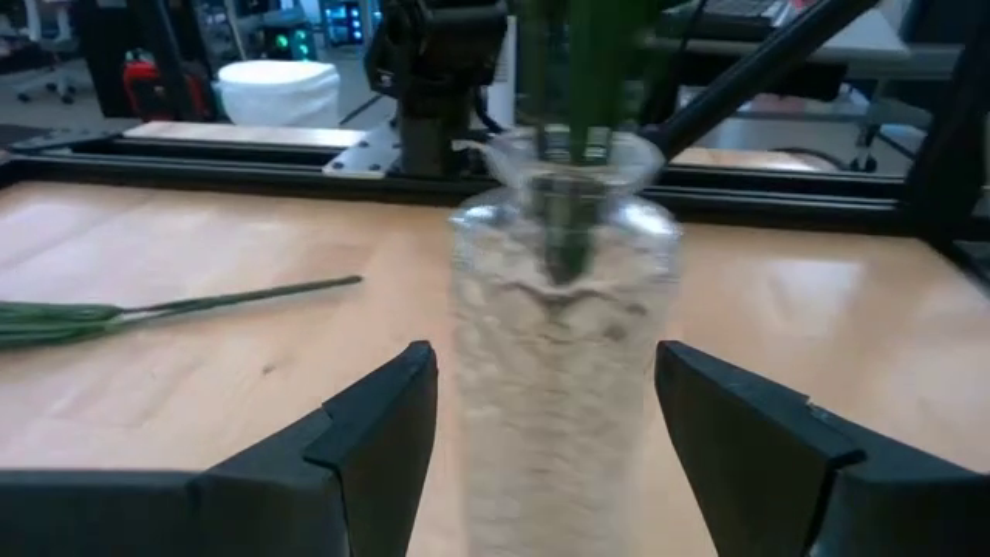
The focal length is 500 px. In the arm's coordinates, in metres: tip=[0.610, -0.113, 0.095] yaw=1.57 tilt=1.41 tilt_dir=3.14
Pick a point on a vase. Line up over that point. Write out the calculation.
Vase: pixel (566, 364)
Going straight down, the gripper lands at: (545, 370)
Error right in the picture ≈ 0.004 m
Error up in the picture ≈ 0.000 m
Picture right, in the arm's axes = (cos(yaw), sin(yaw)) = (cos(1.57), sin(1.57)) = (0.001, 1.000)
Picture up, in the arm's axes = (-sin(yaw), cos(yaw)) = (-1.000, 0.001)
Move = error right · picture right + error up · picture up = 0.004 · (0.001, 1.000) + 0.000 · (-1.000, 0.001) = (0.000, 0.004) m
Target = tip + move = (0.610, -0.113) + (0.000, 0.004) = (0.610, -0.109) m
Length of the move = √(0.000² + 0.004²) = 0.004 m
Already lined up (within 0.02 m)? 0.004 < 0.02, so yes
